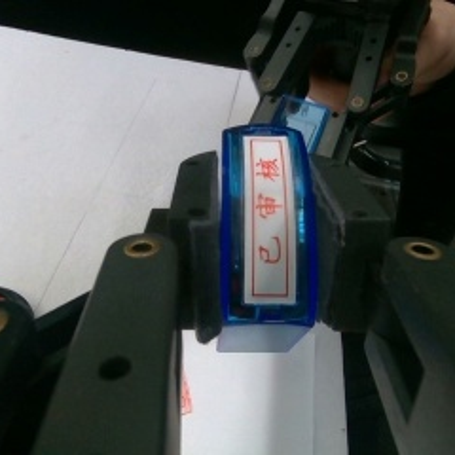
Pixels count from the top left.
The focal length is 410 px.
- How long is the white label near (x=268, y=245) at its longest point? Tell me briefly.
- Somewhere around 43 millimeters.
